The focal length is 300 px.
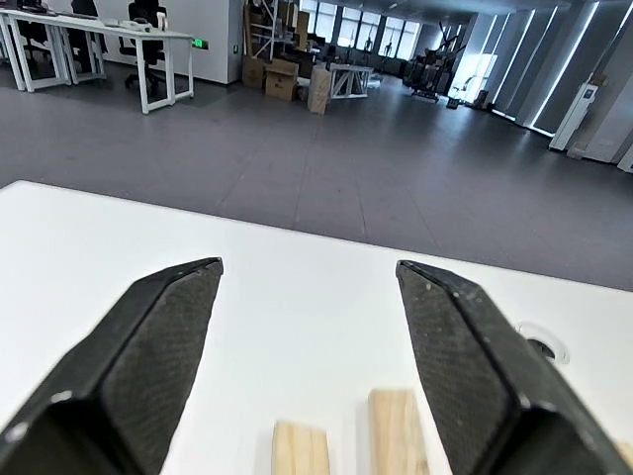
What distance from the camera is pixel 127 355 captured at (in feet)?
0.174

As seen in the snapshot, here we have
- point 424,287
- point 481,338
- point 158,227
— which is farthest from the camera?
point 158,227

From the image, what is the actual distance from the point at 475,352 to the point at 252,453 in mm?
198

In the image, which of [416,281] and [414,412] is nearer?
[416,281]

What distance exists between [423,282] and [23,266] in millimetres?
386

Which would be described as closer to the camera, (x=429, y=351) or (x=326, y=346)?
(x=429, y=351)

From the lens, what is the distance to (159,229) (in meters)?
0.384

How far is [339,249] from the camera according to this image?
0.419 m

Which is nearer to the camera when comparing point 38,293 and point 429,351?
point 429,351

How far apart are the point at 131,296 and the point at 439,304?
71mm

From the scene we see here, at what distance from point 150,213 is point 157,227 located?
0.036m

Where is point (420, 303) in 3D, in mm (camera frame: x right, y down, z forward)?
(29, 14, 82)

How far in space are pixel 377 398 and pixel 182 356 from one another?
0.191 metres

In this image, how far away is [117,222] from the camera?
38.0cm

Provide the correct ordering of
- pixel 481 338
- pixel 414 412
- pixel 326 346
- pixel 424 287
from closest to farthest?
pixel 481 338, pixel 424 287, pixel 414 412, pixel 326 346

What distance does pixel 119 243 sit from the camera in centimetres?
34.8

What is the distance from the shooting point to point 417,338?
0.273ft

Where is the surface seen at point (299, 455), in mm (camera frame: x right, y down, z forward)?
(-11, 125, 185)

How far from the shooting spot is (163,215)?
0.410 metres

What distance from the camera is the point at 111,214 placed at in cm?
39.1

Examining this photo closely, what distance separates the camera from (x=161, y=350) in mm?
64

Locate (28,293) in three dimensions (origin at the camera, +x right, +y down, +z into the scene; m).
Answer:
(-0.263, 0.037, 0.272)

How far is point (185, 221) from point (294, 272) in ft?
0.563
